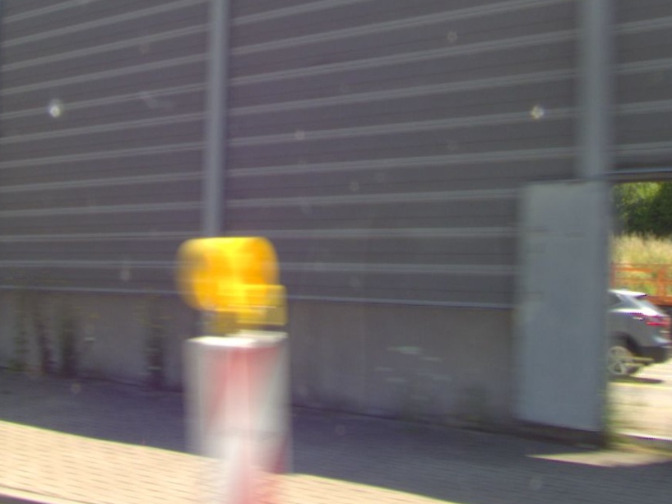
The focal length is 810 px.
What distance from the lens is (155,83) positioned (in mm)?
9501

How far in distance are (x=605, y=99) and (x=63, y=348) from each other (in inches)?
263

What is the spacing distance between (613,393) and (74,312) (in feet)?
20.5

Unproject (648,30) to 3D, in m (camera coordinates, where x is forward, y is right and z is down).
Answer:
(7.01, 2.55, -1.77)

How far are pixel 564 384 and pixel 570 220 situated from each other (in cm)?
130

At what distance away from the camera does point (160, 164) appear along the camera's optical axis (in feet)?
30.8

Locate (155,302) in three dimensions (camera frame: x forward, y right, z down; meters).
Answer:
(9.13, -2.09, 0.56)

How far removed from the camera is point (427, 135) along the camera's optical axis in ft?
25.8

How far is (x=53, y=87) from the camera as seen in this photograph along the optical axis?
1036cm

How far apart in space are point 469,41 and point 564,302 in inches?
97.9

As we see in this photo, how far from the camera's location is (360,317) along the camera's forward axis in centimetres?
801

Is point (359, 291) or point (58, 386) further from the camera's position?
point (58, 386)

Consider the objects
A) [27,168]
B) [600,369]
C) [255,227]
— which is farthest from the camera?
[27,168]

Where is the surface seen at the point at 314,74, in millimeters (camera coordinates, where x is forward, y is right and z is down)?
(8467, -242, -1794)

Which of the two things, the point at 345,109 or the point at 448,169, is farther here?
the point at 345,109

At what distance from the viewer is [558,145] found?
732 centimetres

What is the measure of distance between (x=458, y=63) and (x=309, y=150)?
172cm

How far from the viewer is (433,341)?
7.66 metres

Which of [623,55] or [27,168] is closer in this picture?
[623,55]

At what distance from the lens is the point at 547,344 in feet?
23.1

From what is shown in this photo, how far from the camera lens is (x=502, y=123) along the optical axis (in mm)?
7535

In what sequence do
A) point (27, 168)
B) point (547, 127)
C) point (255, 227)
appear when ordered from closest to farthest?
point (547, 127) → point (255, 227) → point (27, 168)

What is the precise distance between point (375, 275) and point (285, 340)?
1.17 m
